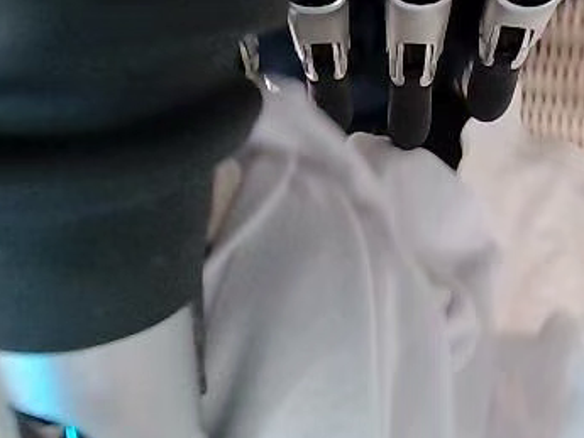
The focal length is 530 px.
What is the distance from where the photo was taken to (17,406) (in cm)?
7.1

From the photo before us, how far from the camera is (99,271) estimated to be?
0.061 metres

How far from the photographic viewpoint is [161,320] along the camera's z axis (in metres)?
0.068

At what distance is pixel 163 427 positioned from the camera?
0.245 feet

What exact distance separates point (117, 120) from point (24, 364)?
0.107ft

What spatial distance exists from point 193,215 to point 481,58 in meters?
0.098

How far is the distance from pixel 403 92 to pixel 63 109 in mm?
100

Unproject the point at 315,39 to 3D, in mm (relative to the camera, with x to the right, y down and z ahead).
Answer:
(6, -43, 132)

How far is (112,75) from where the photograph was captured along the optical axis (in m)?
0.051

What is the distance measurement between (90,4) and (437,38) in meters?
0.097

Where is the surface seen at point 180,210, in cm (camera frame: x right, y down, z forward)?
(-1.3, -0.1, 6.3)

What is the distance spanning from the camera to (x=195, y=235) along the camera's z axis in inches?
2.64

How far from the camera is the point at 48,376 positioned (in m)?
0.066

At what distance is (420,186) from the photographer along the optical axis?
0.466 ft

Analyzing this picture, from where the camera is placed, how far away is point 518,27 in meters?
0.118

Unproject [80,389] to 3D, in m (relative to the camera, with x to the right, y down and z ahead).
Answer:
(-0.026, 0.021, 0.068)

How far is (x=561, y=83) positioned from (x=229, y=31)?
215mm

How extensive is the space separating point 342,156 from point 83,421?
0.074m
